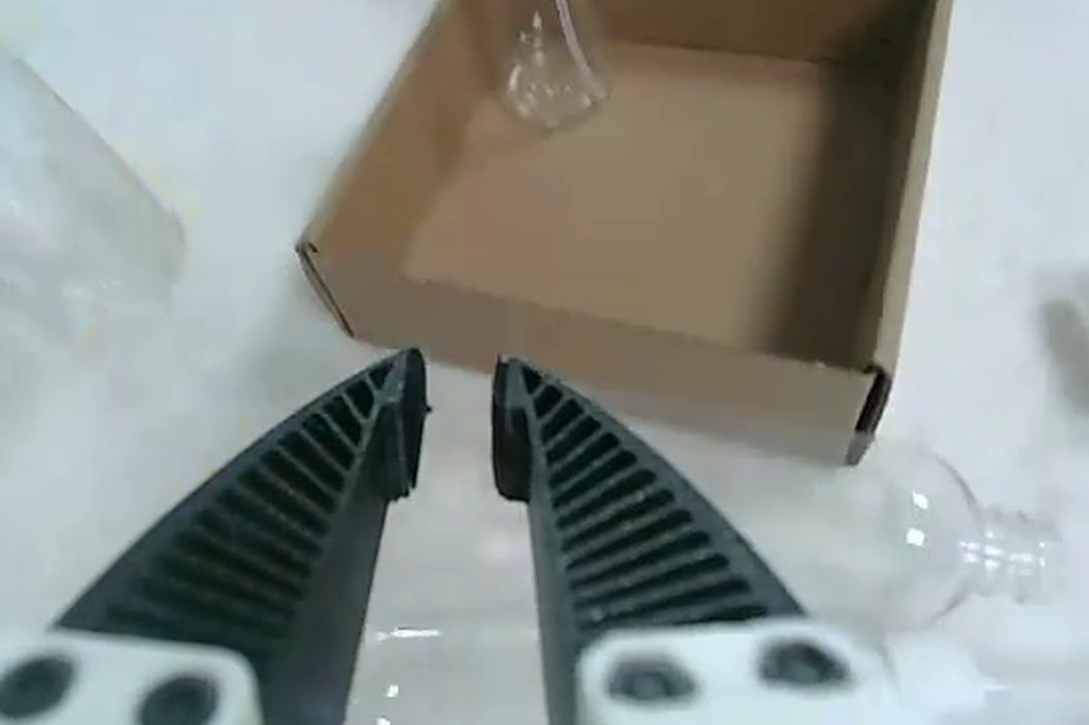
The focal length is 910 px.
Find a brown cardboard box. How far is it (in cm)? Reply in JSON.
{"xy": [694, 253], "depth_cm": 30.2}
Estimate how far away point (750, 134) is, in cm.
32.7
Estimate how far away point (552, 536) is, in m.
0.10
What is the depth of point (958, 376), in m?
0.26
